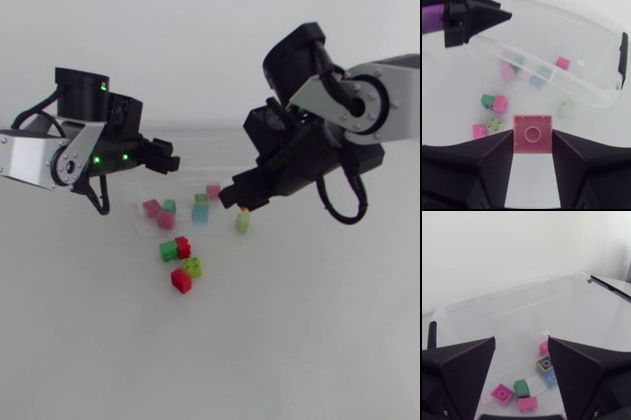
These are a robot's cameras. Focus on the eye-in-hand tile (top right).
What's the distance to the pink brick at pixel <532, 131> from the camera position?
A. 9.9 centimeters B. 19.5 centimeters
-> A
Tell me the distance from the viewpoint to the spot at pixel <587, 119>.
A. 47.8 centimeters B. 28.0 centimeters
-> B
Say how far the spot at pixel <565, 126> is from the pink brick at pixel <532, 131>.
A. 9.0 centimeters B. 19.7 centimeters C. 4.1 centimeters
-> B
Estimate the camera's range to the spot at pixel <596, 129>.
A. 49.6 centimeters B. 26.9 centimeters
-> B
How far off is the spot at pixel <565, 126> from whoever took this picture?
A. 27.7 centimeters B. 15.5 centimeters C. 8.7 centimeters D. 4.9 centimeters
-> A
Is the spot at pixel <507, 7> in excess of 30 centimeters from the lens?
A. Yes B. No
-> A
